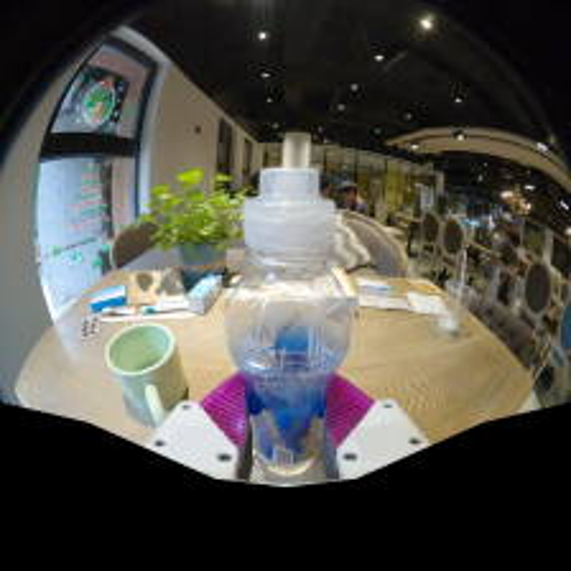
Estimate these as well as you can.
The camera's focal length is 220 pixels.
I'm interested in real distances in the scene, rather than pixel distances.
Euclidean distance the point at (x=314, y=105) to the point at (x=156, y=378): 5.00 metres.
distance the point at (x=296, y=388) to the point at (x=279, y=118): 5.41 metres.
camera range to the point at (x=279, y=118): 3.97 metres.
